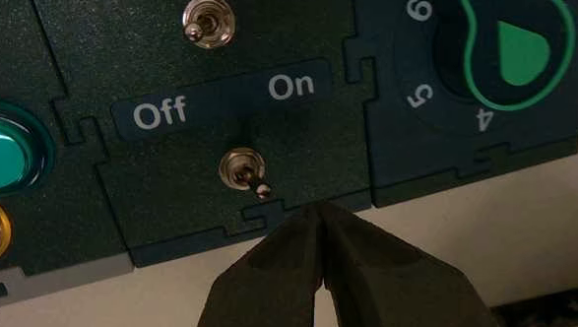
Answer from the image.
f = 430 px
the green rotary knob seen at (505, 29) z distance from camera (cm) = 13.8
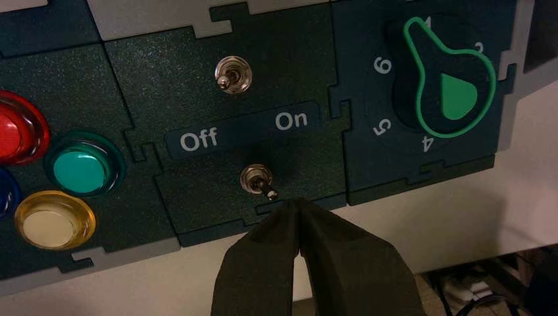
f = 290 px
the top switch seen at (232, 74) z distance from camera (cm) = 13.1
